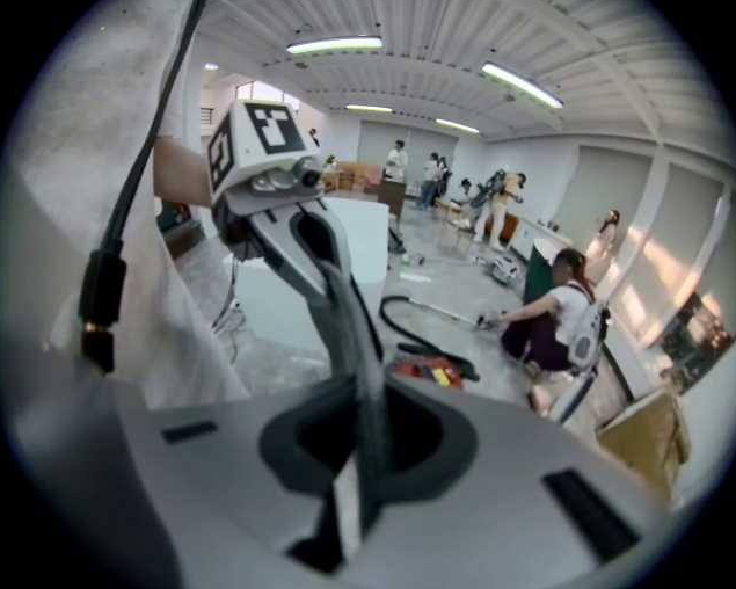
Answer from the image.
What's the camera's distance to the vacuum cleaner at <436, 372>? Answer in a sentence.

The estimated depth of the vacuum cleaner at <436, 372> from the camera is 54.9 cm.

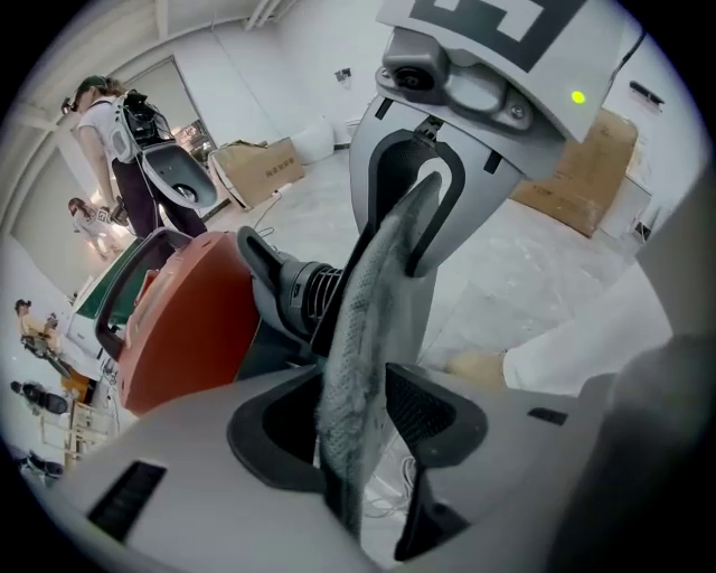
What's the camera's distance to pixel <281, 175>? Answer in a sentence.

The estimated depth of pixel <281, 175> from the camera is 151.6 cm.

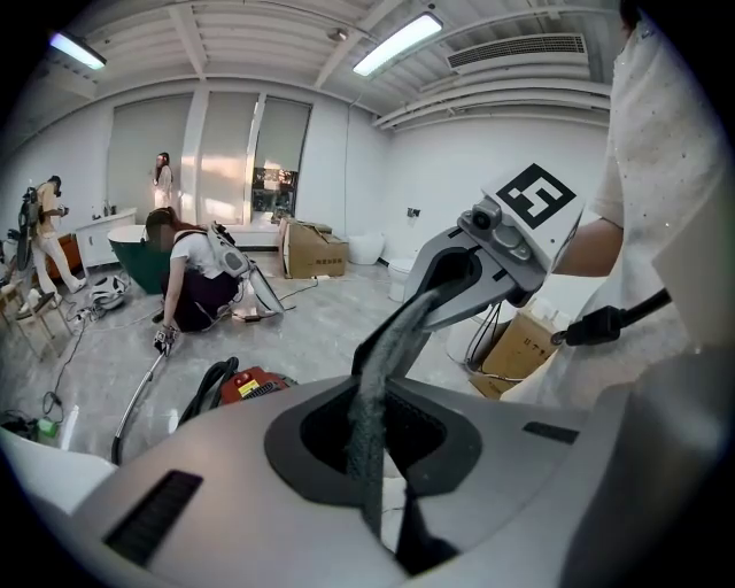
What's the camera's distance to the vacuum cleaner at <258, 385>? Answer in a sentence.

The estimated depth of the vacuum cleaner at <258, 385> from the camera is 44.7 cm.

